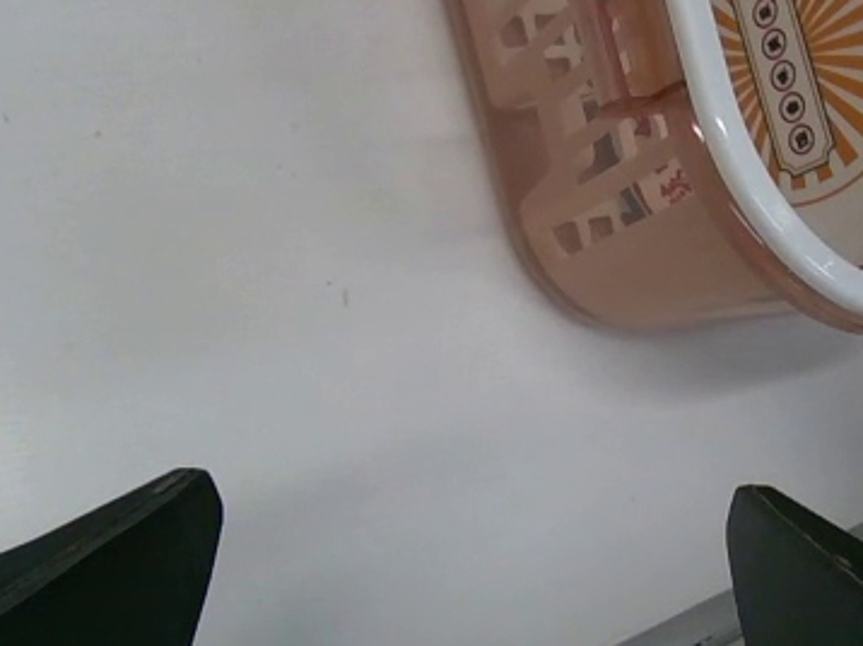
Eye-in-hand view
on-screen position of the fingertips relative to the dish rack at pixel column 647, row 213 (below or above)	Below.
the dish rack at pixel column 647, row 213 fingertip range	21.2 cm.
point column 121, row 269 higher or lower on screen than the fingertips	Higher.
